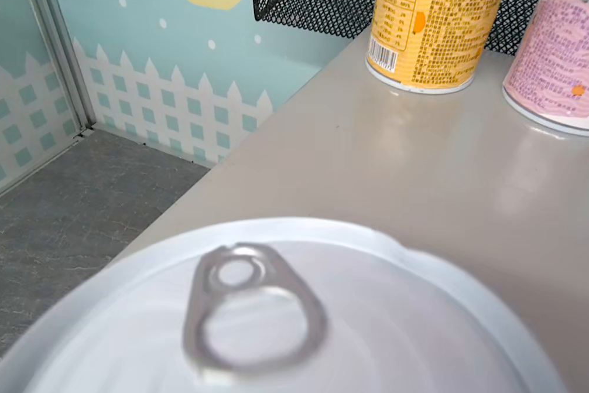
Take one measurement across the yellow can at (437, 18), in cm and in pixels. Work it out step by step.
True size ≈ 6.9 cm
Edge pixels: (375, 9), (491, 26)
Size in pixels = √((491 - 375)² + (26 - 9)²) = 117 px
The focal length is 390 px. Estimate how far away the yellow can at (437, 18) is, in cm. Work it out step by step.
Distance from the camera = focal length · true size / size in pixels = 390 · 6.9 / 117 = 23.0 cm
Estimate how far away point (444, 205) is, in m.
0.182
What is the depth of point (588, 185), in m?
0.196
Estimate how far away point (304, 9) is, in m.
0.375
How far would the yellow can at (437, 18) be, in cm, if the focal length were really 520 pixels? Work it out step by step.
Distance from the camera = focal length · true size / size in pixels = 520 · 6.9 / 117 = 30.7 cm
